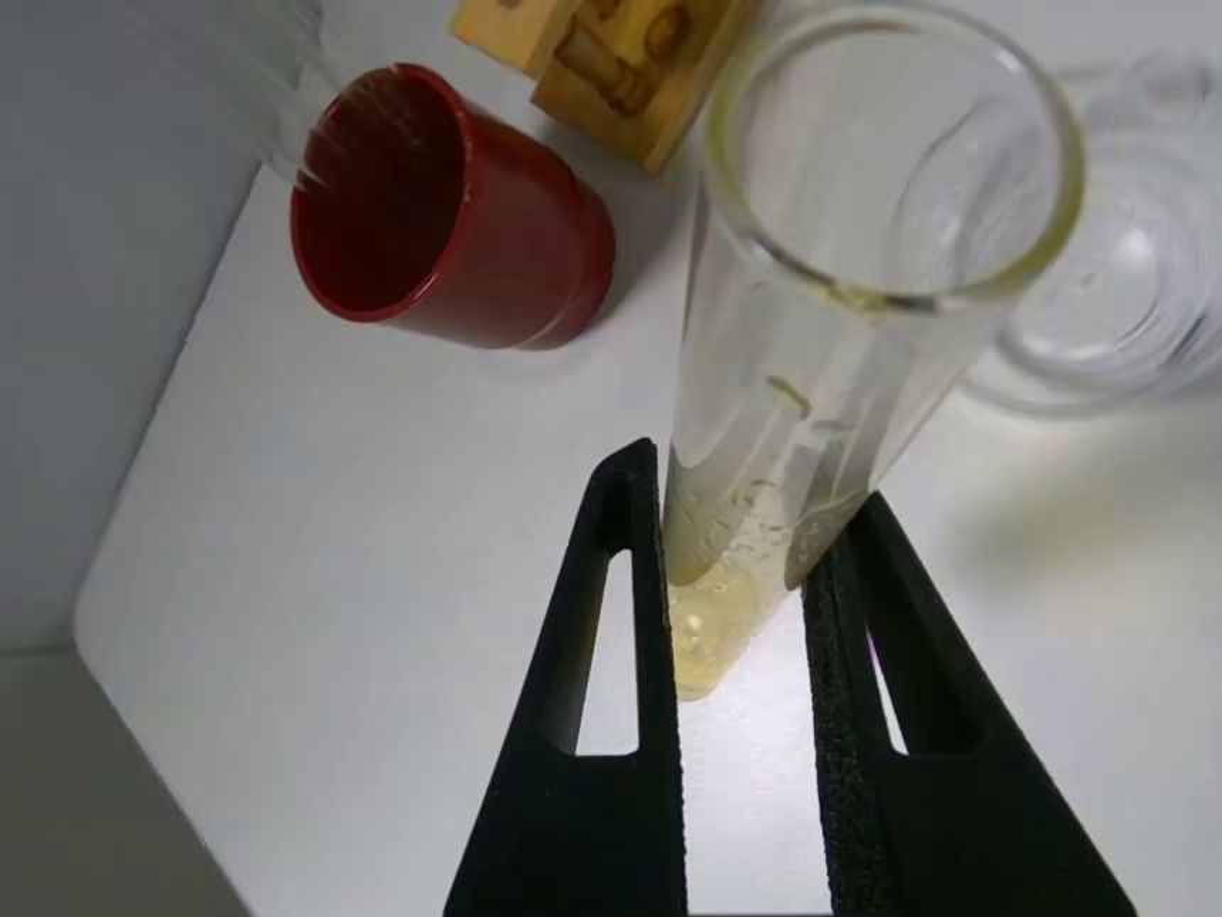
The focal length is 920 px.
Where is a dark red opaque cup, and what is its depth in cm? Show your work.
Pixel: (498, 279)
Endpoints: (308, 142), (585, 327)
Apparent size = √((585 - 308)² + (327 - 142)²) = 333 px
Physical size ≈ 11.3 cm
Depth = focal length · physical size / apparent size = 920 · 11.3 / 333 = 31.2 cm
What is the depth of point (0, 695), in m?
0.549
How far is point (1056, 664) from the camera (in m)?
0.270
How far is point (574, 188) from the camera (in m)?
0.327
